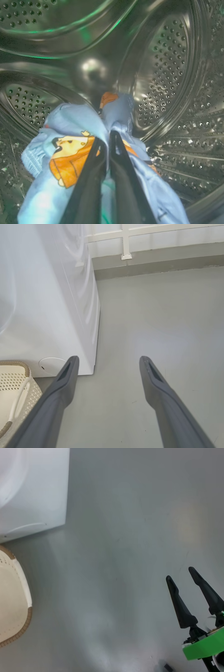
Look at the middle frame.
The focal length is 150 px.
<question>What's the distance from my viewpoint to the low grey ledge near (185, 255)?</question>
<answer>89.0 cm</answer>
<question>Depth estimate for the spot at (30, 390), please.</question>
<answer>36.2 cm</answer>
<question>In terms of distance from the camera, does the spot at (117, 346) exceed the spot at (72, 283)?</question>
<answer>Yes</answer>
<question>how far is it the spot at (30, 390) to the low grey ledge near (185, 255)</question>
<answer>102.3 cm</answer>
<question>Give me the range from the camera to the spot at (65, 290).</question>
<answer>29.0 cm</answer>
<question>Which one is more distant from the lens: the spot at (4, 392) or the spot at (191, 315)?</question>
<answer>The spot at (191, 315)</answer>
<question>i need the depth for the spot at (49, 313)</question>
<answer>30.0 cm</answer>
